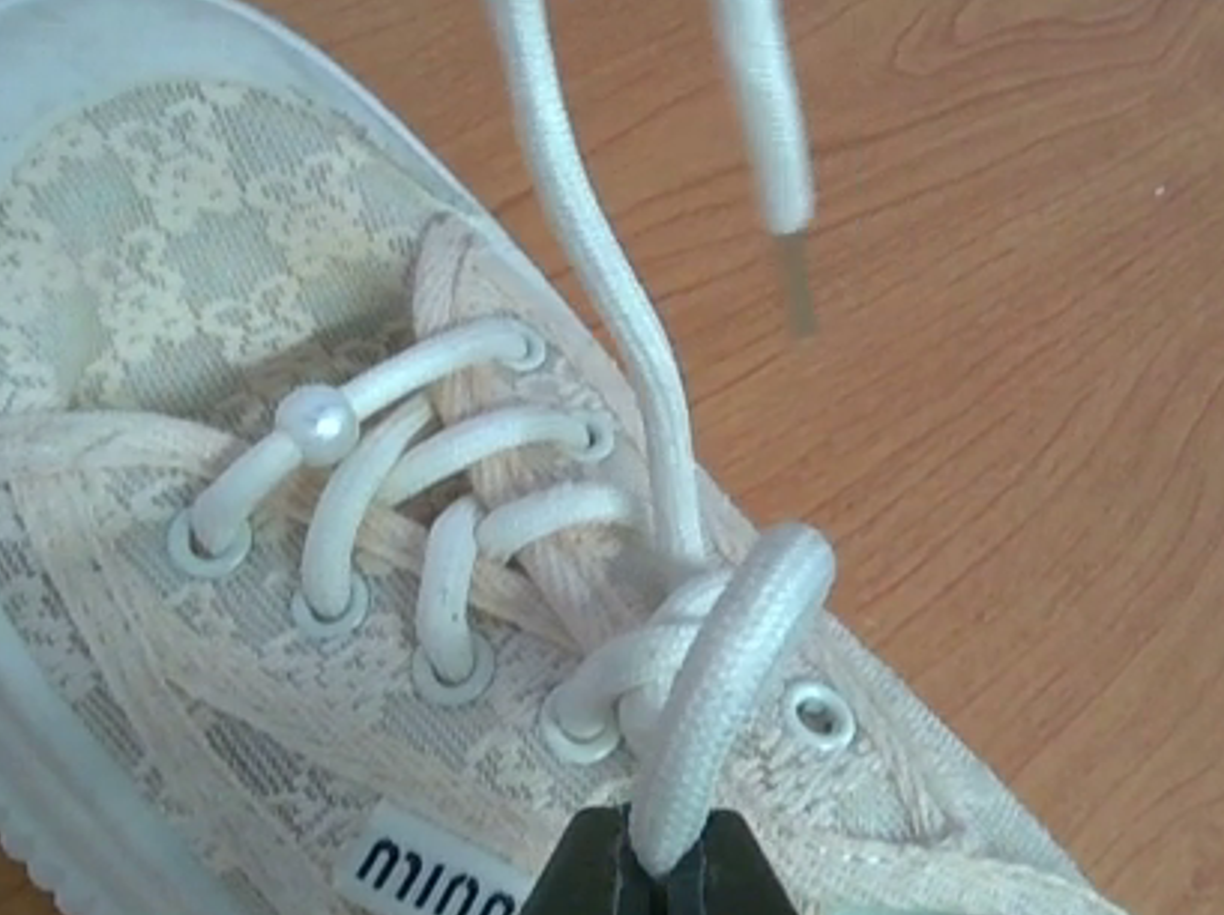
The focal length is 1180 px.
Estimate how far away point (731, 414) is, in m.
0.228
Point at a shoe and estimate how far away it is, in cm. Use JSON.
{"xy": [282, 569], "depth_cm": 13.4}
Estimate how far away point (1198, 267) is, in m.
0.305
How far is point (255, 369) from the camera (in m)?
0.158
